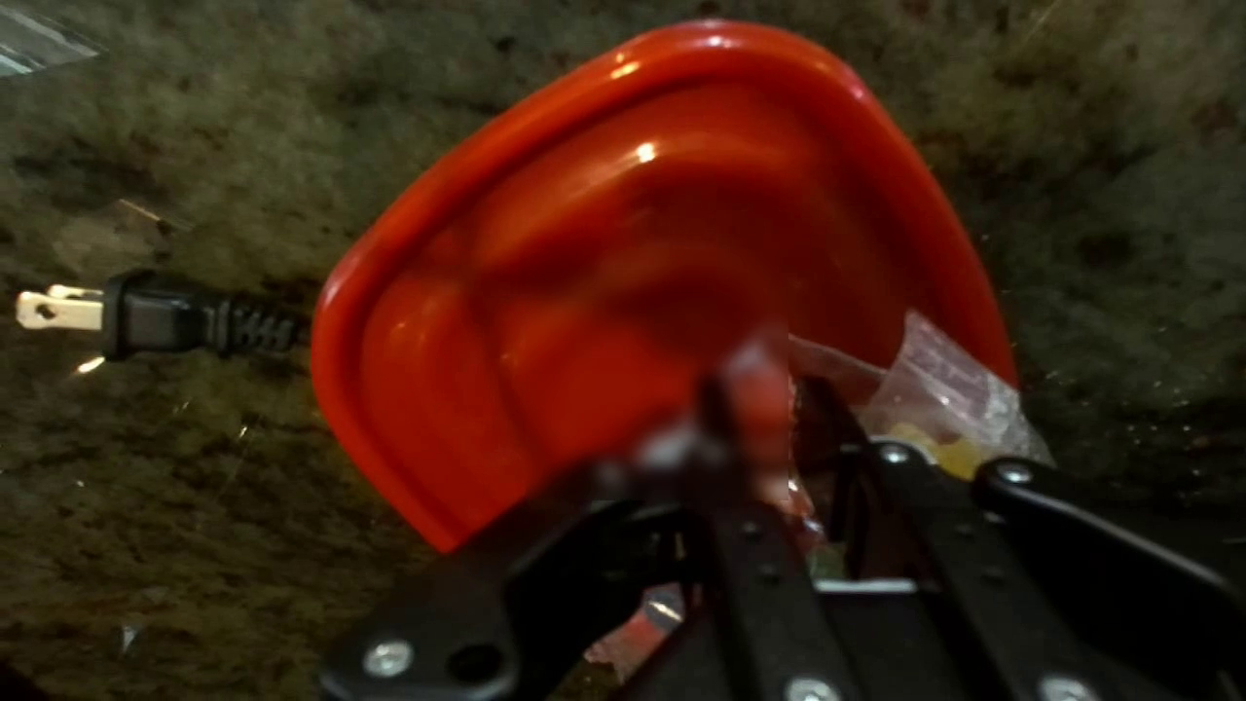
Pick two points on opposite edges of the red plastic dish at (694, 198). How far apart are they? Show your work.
Actual size ≈ 14.5 cm
Edges: (312, 361), (932, 178)
Apparent size = √((932 − 312)² + (361 − 178)²) = 646 px
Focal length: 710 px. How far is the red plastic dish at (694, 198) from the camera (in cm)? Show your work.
Depth = focal length × actual size / apparent size = 710 × 14.5 / 646 = 15.9 cm
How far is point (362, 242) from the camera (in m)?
0.158
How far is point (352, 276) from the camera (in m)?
0.160
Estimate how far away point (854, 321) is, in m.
0.170
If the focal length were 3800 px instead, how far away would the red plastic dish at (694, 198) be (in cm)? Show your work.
Depth = focal length × actual size / apparent size = 3800 × 14.5 / 646 = 85.3 cm
